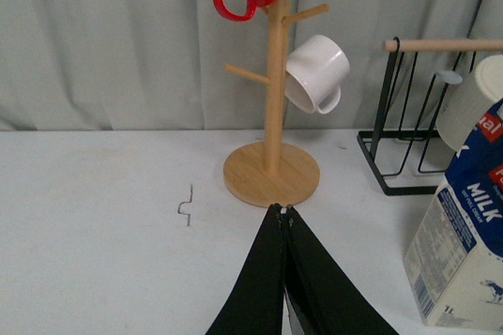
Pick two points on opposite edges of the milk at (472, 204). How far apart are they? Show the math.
Real size ≈ 16.6 cm
Edge pixels: (472, 130), (472, 327)
Size in the image = 327 - 130 = 197 px
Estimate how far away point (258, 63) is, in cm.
49.3
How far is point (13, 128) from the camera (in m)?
0.581
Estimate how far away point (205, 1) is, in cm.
43.8
